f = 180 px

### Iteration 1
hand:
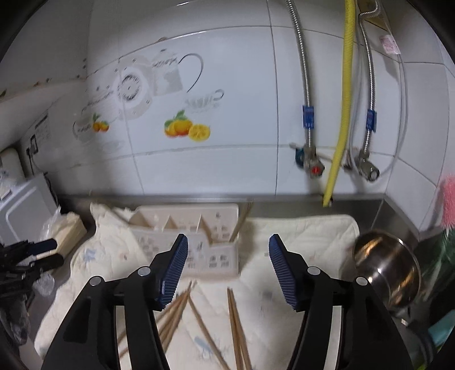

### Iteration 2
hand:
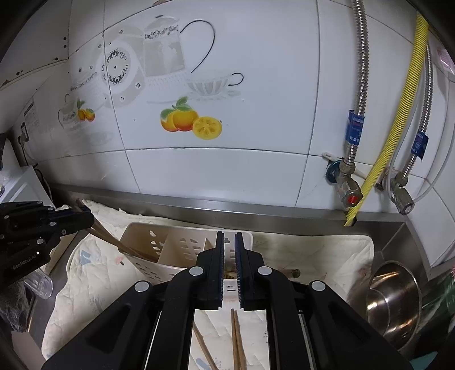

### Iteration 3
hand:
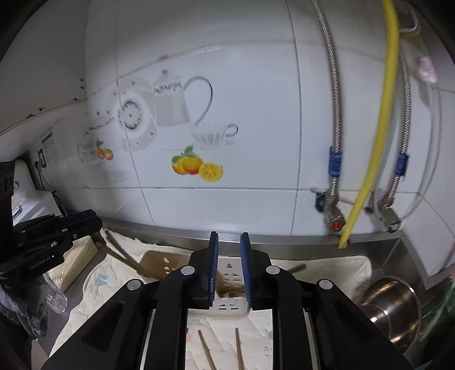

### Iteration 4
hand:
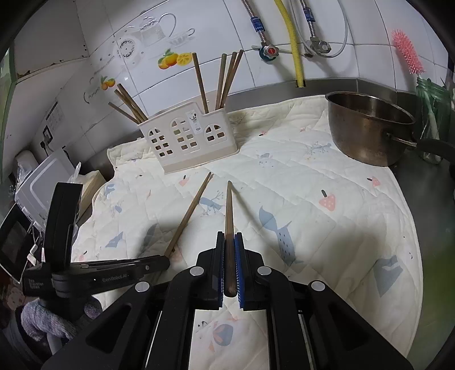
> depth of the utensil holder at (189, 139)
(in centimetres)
About 35 cm.
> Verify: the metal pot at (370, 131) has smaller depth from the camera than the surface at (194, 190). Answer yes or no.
Yes.
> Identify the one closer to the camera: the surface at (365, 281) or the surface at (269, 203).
Going with the surface at (365, 281).
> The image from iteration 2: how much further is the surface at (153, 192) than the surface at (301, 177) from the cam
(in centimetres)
by 9 cm
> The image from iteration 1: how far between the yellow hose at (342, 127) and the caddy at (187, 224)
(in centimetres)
The distance is about 35 cm.
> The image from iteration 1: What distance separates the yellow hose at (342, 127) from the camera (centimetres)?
Roughly 26 cm.
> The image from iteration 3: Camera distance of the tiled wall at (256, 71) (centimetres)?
I'd say 21 cm.
